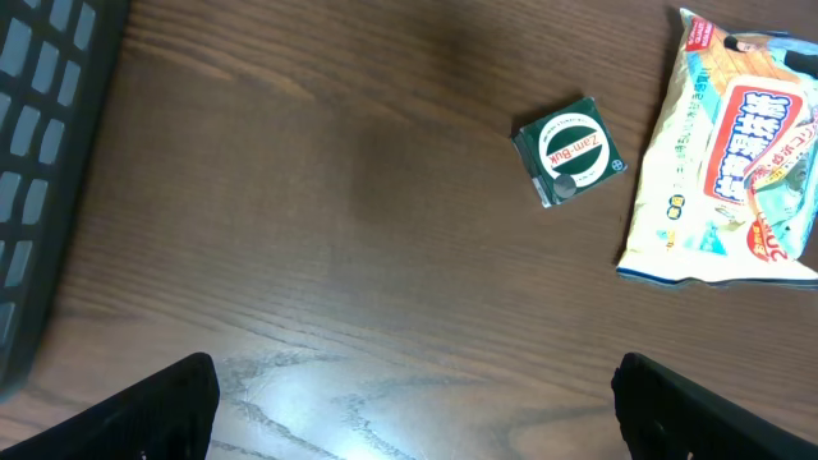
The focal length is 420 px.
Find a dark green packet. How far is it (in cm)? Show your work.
Position in the image: (564, 145)
Edge pixels: (529, 171), (607, 131)
Size in the image = sqrt((607 - 529)**2 + (171 - 131)**2) = 88 px
Actual size ~ 6.4 cm
Distance = focal length * actual size / size in the image = 420 * 6.4 / 88 = 30.5 cm
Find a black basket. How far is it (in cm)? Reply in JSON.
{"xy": [60, 33], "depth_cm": 22.9}
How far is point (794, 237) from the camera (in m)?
0.311
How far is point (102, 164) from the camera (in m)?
0.290
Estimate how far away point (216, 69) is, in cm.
30.4
